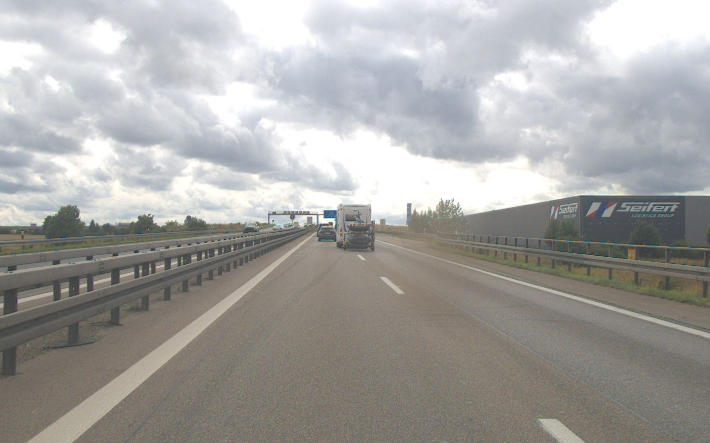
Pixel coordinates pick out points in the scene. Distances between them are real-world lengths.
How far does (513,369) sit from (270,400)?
298cm

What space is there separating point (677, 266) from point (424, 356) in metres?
12.4

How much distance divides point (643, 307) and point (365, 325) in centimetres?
672

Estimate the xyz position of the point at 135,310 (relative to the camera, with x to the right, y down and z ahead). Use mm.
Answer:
(-3917, 1510, 13757)

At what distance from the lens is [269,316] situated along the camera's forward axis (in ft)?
43.1

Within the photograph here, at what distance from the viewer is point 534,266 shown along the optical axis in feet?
100

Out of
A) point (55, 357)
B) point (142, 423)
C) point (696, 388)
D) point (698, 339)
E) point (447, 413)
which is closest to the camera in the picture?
point (142, 423)

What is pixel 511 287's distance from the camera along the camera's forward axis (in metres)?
20.1

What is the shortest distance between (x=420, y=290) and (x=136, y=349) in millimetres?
9902

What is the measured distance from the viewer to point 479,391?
7315 millimetres

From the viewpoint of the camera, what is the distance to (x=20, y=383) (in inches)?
295

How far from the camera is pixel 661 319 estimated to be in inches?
525

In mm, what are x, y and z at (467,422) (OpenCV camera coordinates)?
(892, 1518, 6128)

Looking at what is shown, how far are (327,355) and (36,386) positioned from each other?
130 inches

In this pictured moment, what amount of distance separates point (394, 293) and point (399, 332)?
6.42 m

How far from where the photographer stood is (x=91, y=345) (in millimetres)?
9903

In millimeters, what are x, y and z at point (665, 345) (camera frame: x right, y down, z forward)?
(4144, 1578, 10381)

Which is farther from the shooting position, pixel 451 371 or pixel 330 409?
pixel 451 371

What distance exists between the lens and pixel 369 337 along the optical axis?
1074cm

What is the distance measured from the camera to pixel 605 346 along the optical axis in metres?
10.2

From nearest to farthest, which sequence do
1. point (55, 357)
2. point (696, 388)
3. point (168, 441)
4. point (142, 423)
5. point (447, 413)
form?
point (168, 441) → point (142, 423) → point (447, 413) → point (696, 388) → point (55, 357)

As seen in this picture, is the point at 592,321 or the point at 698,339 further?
the point at 592,321

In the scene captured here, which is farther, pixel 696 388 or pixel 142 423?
pixel 696 388
